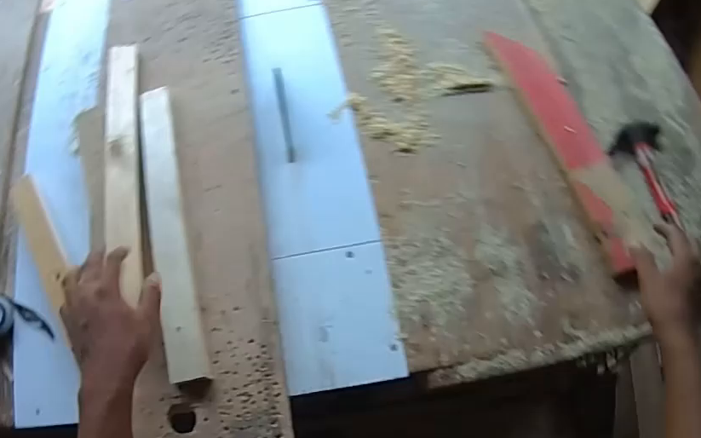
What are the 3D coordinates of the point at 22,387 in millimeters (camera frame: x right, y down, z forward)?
(-404, 202, 542)

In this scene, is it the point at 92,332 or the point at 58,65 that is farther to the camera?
the point at 58,65

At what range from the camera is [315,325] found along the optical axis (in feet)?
1.896

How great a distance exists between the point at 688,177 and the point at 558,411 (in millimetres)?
787

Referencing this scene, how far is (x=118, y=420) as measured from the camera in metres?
0.380

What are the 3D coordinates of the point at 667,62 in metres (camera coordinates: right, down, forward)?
(0.535, -0.276, 0.753)

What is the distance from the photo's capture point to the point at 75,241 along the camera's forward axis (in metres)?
0.620

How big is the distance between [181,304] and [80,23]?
0.568m

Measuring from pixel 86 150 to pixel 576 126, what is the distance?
654mm

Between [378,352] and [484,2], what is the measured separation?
0.573 metres

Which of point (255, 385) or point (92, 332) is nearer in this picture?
point (92, 332)

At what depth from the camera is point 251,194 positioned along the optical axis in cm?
63.3

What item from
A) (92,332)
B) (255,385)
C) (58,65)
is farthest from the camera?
(58,65)

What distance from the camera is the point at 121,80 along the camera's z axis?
0.680 metres

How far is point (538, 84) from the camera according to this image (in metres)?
0.708

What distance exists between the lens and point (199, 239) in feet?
1.971

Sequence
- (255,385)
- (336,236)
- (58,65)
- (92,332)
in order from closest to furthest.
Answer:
1. (92,332)
2. (255,385)
3. (336,236)
4. (58,65)

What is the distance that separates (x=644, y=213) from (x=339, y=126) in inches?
16.75

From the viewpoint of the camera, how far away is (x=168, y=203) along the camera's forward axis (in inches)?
23.86

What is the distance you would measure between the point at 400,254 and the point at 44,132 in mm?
557

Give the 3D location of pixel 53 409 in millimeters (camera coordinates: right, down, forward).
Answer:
(-356, 224, 537)

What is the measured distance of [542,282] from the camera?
594mm
